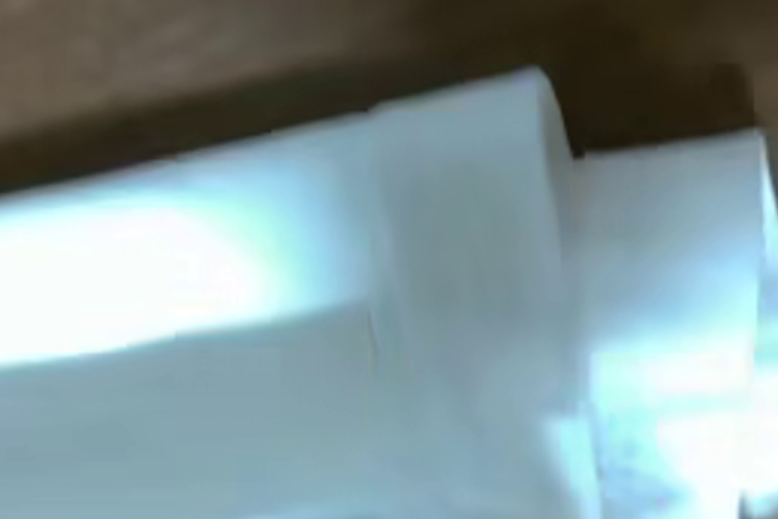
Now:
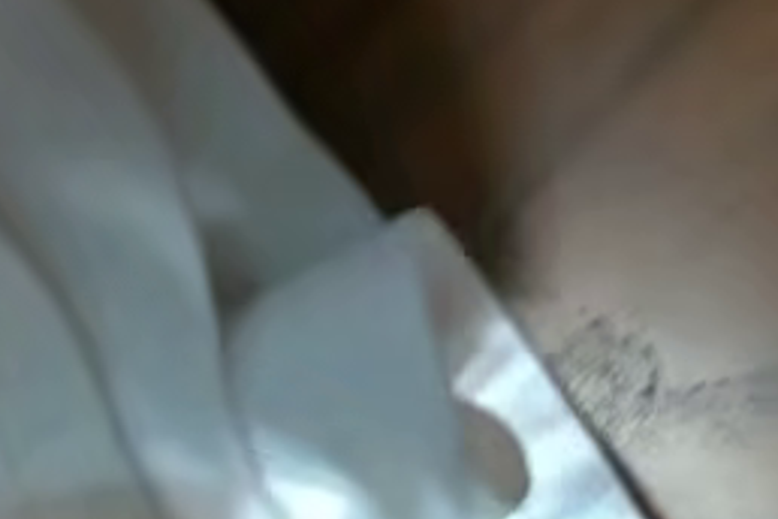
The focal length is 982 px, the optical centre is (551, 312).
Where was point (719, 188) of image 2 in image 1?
out of view
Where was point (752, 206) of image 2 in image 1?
out of view
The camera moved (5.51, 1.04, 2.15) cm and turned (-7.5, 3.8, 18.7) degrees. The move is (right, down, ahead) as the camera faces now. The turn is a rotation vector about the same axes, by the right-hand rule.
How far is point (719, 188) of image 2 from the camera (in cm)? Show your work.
In image 1: out of view, so can't triangulate
Depth ≈ 11.8 cm
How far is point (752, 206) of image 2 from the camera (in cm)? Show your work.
In image 1: out of view, so can't triangulate
Depth ≈ 11.9 cm
